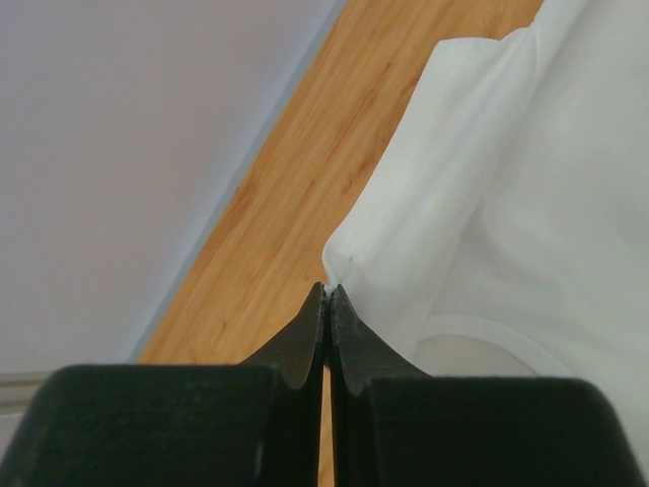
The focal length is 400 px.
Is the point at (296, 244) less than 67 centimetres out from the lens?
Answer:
Yes
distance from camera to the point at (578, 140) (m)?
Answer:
Roughly 0.248 metres from the viewpoint.
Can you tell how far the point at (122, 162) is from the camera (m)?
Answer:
About 0.378 metres.
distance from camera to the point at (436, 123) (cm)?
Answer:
Around 19.0 centimetres.
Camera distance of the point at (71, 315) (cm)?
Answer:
About 43.3 centimetres from the camera.
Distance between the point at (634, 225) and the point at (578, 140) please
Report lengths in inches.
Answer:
That's roughly 2.5 inches.
